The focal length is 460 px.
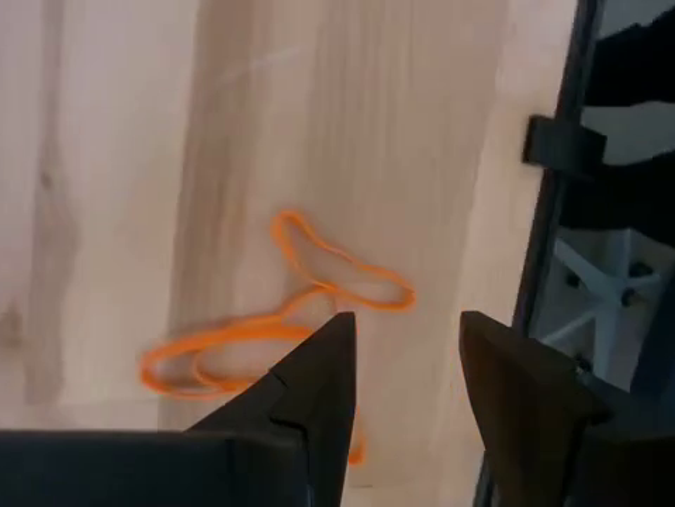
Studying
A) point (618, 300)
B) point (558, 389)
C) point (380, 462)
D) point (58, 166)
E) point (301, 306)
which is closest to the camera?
point (558, 389)

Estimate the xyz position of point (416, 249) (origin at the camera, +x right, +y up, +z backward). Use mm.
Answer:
(40, 2, -226)

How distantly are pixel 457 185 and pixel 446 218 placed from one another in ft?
0.058

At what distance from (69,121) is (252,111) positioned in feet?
0.211

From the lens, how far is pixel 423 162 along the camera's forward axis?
8.55 inches

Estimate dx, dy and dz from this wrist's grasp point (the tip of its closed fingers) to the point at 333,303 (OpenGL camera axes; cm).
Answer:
(-1.8, -0.3, -10.5)

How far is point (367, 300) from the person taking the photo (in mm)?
221

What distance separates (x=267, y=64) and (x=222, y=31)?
0.065 feet

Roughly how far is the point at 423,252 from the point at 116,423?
156mm

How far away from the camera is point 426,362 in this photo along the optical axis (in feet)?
0.794

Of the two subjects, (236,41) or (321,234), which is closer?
(236,41)

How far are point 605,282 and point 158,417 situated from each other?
1.378 metres

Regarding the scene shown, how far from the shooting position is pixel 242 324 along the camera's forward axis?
0.201m

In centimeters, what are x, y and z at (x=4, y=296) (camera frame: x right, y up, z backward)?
(-11.9, -1.6, -16.9)

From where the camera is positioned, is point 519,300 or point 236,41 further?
point 519,300

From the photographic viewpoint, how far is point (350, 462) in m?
0.238

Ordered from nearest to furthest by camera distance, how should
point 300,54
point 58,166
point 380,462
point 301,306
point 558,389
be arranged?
1. point 558,389
2. point 58,166
3. point 300,54
4. point 301,306
5. point 380,462

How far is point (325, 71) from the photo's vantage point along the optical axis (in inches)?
7.58

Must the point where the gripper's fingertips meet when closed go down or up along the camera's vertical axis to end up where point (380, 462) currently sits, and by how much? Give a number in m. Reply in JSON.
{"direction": "down", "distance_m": 0.093}

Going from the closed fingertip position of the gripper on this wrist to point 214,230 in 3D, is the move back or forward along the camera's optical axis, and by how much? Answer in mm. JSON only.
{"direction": "forward", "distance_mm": 81}

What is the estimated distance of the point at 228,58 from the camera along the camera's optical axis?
0.179 meters

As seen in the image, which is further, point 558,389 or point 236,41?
point 236,41

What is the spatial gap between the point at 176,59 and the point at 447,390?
20.8 cm

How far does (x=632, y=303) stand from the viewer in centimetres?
128.0

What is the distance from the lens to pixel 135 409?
7.62 inches

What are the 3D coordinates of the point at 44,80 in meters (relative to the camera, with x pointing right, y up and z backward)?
(-0.100, 0.059, -0.160)

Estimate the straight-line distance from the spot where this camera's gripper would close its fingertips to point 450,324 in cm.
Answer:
14.3
